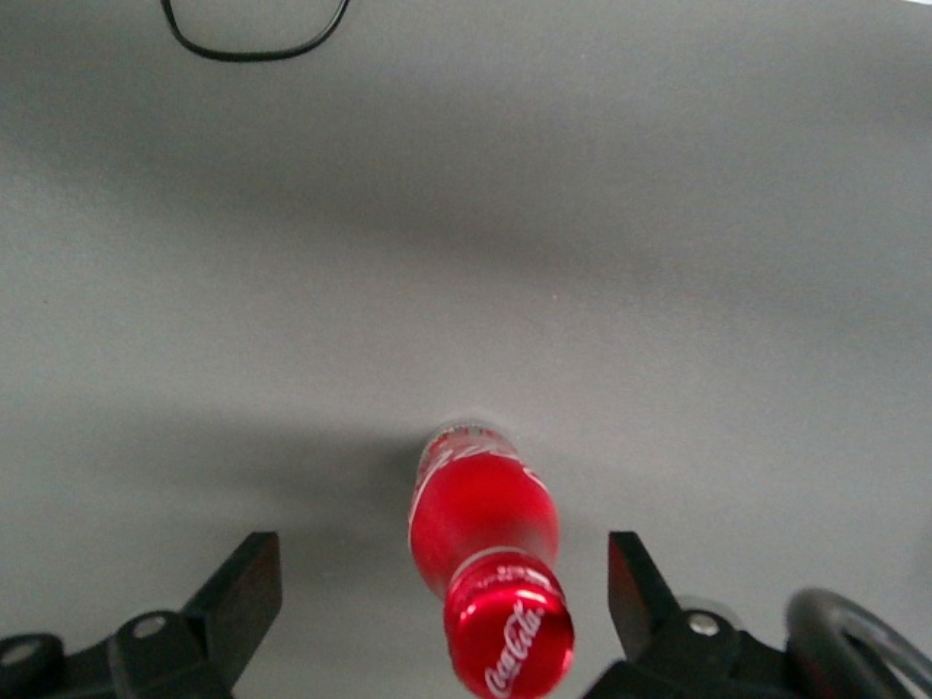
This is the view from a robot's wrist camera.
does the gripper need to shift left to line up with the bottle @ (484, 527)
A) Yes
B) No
B

